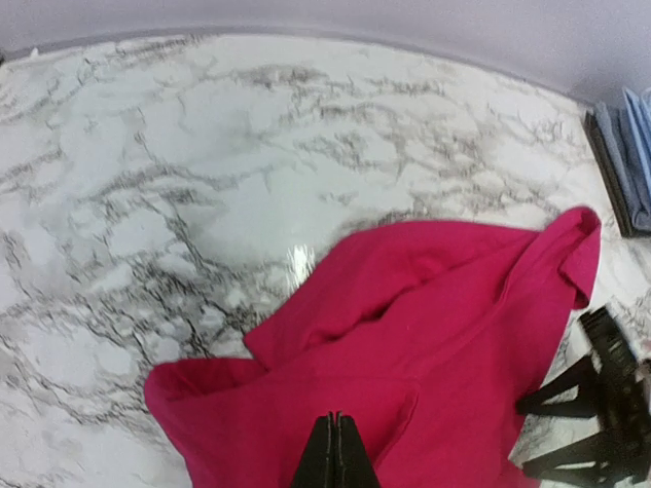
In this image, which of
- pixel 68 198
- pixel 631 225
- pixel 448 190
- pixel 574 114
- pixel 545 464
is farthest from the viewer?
pixel 574 114

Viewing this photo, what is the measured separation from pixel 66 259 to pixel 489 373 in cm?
36.6

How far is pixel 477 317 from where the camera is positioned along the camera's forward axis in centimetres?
25.2

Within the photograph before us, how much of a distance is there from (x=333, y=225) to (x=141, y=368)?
7.61 inches

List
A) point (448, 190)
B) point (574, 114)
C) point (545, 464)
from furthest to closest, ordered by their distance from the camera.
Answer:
1. point (574, 114)
2. point (448, 190)
3. point (545, 464)

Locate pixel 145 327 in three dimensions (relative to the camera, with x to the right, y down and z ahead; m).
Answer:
(-0.138, 0.063, 0.236)

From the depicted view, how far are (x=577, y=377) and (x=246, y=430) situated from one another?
0.859 ft

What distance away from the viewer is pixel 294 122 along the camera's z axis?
1.033ft

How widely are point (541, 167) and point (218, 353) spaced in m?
0.410

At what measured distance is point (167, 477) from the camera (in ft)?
0.665

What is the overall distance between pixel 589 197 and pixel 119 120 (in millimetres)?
570

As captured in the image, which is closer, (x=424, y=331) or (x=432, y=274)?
(x=424, y=331)

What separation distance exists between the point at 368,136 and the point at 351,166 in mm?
42

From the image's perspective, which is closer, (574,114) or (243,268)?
(243,268)

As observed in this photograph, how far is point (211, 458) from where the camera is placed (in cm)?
18.7

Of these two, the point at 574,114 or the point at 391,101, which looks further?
the point at 574,114

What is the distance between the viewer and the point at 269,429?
187mm

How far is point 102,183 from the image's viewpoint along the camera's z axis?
0.262 metres

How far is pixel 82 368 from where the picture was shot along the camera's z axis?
0.705 feet

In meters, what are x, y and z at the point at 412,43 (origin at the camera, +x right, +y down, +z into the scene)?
(0.113, -0.264, 0.395)

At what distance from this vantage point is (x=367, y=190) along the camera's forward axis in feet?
1.006

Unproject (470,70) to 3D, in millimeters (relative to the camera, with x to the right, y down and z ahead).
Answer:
(192, -233, 397)

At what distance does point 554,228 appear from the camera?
1.028ft
